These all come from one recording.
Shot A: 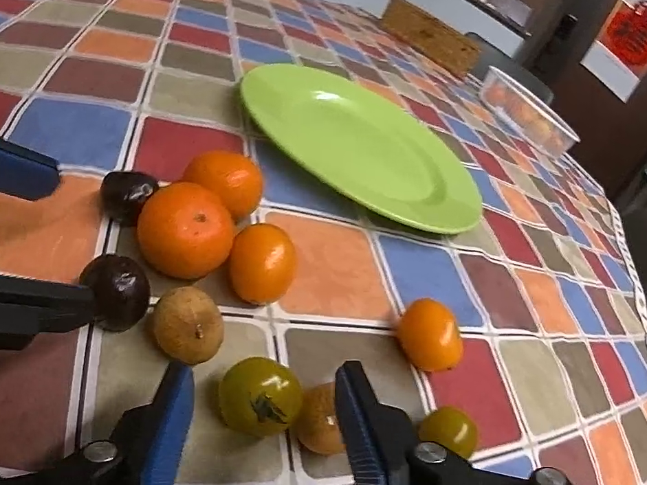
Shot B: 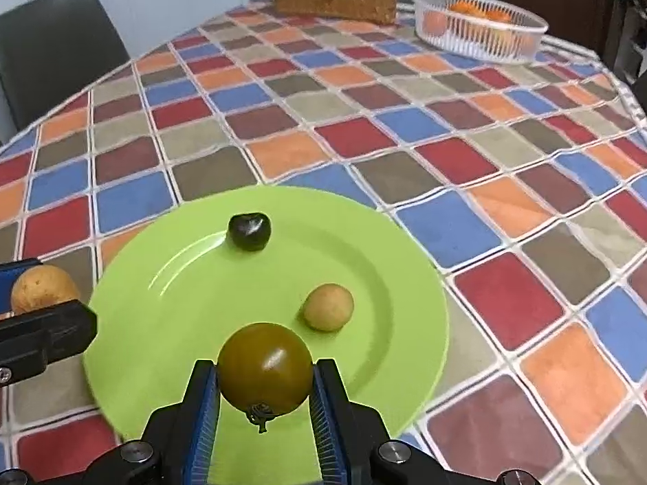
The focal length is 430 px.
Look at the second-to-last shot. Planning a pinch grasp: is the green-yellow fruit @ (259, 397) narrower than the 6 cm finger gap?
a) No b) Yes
b) Yes
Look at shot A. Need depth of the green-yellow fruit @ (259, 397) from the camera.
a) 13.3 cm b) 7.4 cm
a) 13.3 cm
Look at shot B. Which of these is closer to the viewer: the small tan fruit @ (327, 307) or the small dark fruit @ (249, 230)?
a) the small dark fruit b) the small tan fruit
b) the small tan fruit
